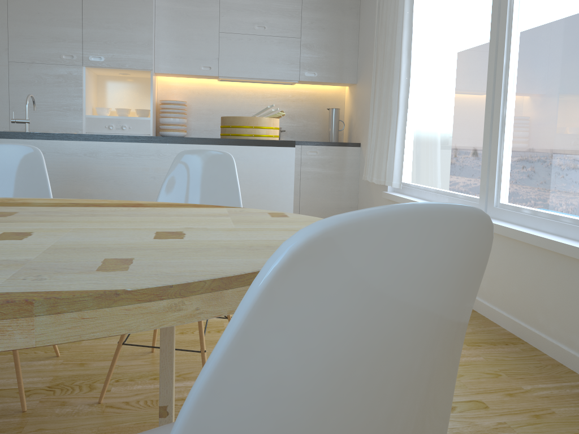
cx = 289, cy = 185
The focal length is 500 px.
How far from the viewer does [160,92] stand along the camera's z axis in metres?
5.13

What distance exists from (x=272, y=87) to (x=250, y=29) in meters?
0.70

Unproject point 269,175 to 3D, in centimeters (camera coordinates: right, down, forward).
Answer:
(-12, -6, 300)

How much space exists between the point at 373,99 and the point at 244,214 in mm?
3223

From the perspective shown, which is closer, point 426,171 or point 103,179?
point 103,179

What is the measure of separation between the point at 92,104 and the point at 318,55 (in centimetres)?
225

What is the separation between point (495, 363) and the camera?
7.23 feet

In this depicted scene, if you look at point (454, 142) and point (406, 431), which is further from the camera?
point (454, 142)

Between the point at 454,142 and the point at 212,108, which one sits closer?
the point at 454,142

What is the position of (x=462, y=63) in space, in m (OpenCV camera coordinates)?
(1.13, -0.80, 3.27)

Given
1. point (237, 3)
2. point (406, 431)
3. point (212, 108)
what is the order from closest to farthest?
point (406, 431), point (237, 3), point (212, 108)

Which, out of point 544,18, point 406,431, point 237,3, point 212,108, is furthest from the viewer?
point 212,108

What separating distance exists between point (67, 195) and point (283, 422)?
271 cm

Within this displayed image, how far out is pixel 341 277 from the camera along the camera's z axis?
37 cm

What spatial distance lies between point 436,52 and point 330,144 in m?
1.54

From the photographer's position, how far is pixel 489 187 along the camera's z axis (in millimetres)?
2899

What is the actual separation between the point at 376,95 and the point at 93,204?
10.4ft

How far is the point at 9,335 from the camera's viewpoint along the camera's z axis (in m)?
0.66

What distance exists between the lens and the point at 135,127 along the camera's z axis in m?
4.57

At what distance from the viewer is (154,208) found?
1552 millimetres

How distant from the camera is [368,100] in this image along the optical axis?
15.6ft

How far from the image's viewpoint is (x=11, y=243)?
0.99 m

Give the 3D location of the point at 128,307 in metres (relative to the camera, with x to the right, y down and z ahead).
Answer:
(-0.23, 0.18, 0.73)
